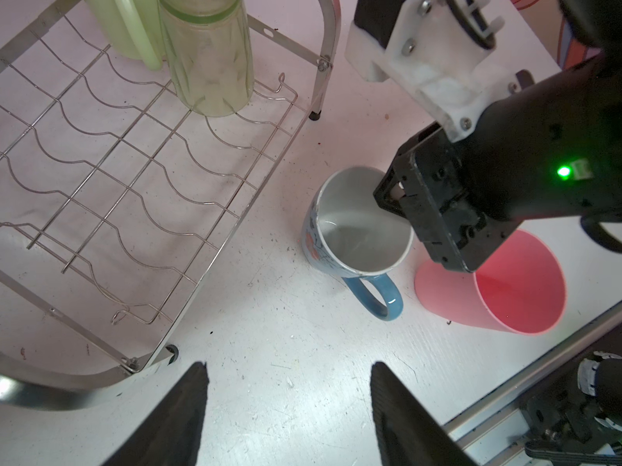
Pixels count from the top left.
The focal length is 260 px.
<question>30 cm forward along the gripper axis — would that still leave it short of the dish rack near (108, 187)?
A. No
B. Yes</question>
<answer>A.</answer>
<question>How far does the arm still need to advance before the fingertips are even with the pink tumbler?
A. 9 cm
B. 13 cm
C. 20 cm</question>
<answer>B.</answer>
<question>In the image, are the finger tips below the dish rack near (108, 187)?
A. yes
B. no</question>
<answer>A.</answer>
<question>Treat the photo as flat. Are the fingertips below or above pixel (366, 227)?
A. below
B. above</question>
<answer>A.</answer>
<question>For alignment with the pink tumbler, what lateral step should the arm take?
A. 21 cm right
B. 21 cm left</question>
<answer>A.</answer>
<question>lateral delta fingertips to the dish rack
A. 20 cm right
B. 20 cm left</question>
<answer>B.</answer>
